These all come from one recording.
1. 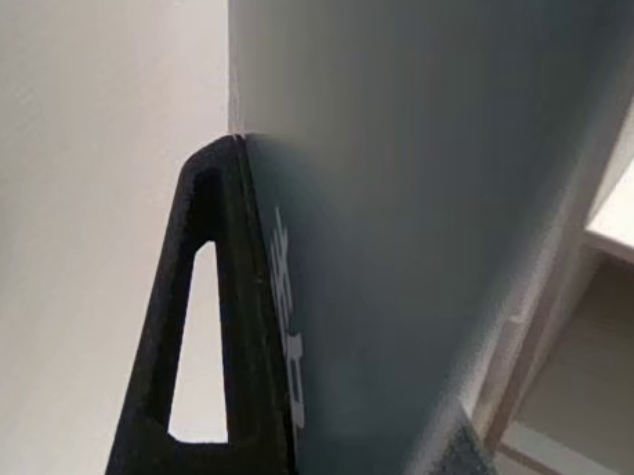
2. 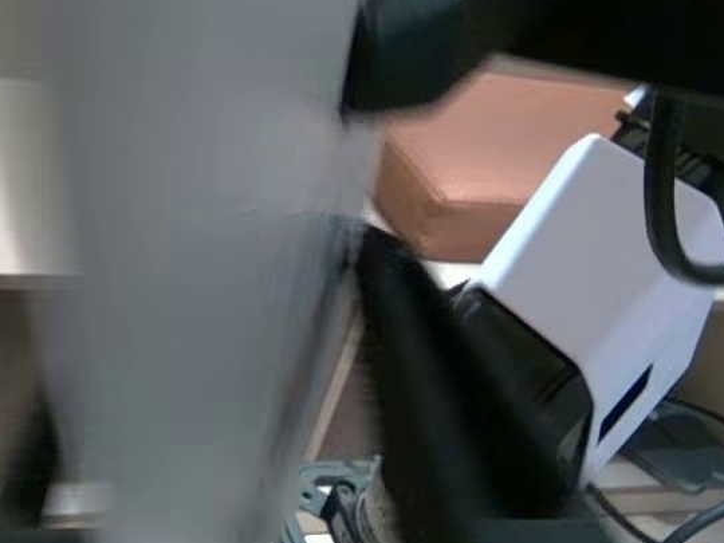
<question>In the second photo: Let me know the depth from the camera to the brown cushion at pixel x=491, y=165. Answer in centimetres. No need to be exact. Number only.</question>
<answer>119</answer>
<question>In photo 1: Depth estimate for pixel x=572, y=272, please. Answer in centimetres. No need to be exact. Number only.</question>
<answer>107</answer>
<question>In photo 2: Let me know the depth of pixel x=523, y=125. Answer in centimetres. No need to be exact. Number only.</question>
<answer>134</answer>
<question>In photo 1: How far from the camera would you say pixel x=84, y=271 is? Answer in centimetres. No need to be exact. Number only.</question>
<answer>18</answer>
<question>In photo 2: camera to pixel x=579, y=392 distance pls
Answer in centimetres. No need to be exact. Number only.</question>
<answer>39</answer>
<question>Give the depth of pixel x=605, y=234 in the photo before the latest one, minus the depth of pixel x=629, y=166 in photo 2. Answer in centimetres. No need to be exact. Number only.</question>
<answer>61</answer>
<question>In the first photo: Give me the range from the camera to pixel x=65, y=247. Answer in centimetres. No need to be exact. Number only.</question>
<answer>17</answer>
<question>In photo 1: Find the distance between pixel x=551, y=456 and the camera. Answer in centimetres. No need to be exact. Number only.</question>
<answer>116</answer>
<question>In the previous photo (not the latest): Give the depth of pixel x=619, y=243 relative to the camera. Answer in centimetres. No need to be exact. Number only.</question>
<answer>97</answer>
